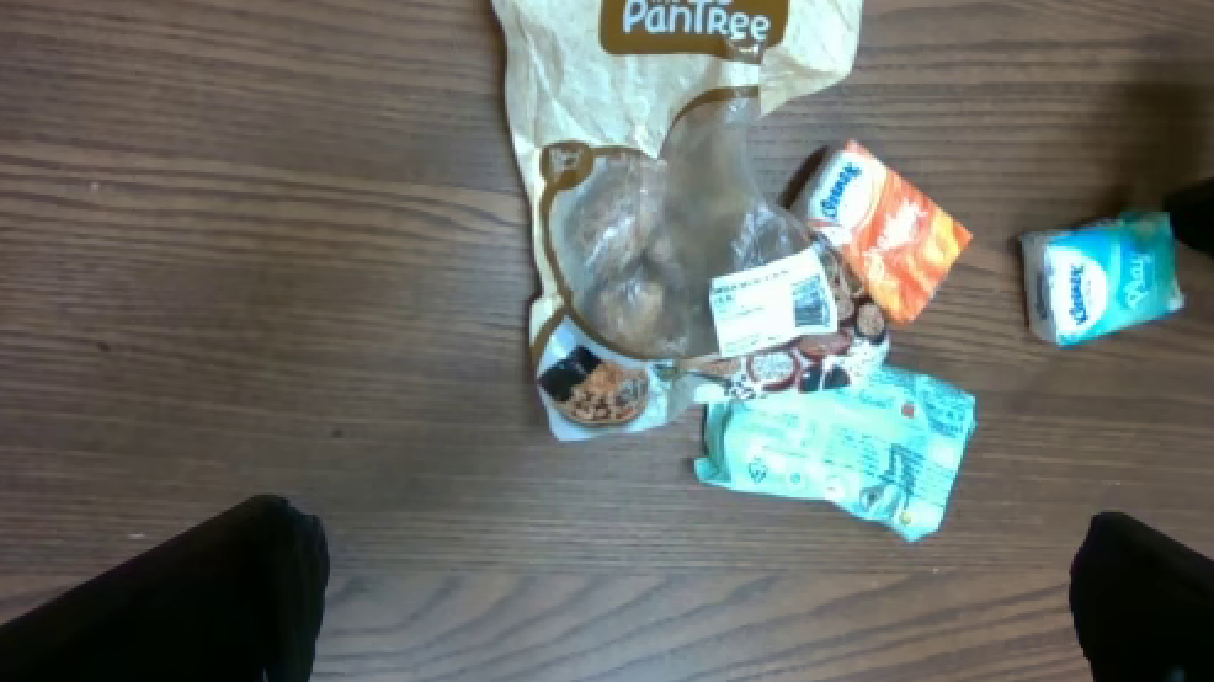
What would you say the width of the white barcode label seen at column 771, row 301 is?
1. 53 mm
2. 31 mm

2

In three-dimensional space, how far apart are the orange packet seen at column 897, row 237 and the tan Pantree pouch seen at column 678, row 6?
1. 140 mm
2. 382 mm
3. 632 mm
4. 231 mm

1

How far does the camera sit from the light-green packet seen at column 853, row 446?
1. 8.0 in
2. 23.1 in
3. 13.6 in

3

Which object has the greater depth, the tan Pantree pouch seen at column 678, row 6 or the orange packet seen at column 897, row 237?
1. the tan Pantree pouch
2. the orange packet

2

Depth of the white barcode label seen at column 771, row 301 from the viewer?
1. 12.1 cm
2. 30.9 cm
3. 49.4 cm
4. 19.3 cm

2

